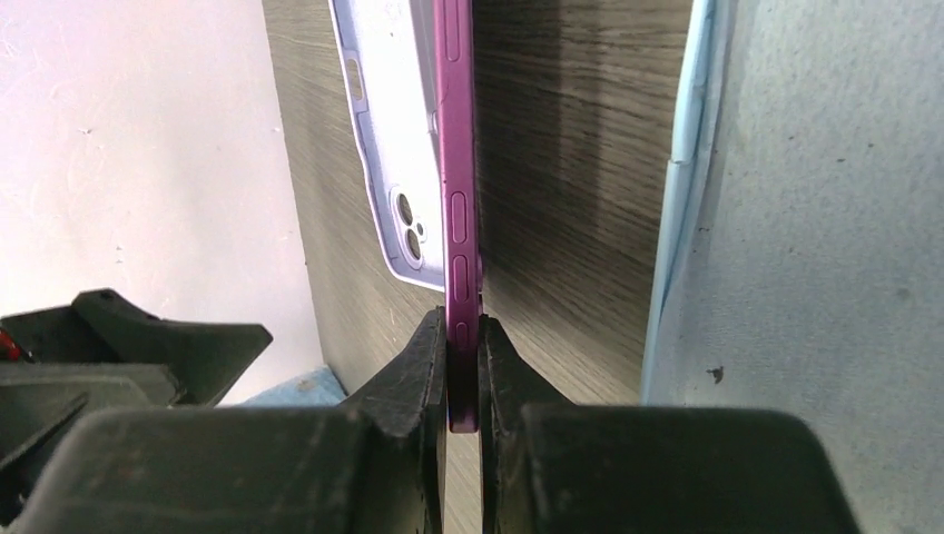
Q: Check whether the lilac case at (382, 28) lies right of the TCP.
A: No
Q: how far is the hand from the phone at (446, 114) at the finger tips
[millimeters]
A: 65
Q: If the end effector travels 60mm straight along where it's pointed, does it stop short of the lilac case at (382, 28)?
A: Yes
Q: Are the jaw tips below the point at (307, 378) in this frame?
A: No
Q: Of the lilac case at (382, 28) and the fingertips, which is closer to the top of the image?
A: The lilac case at (382, 28)
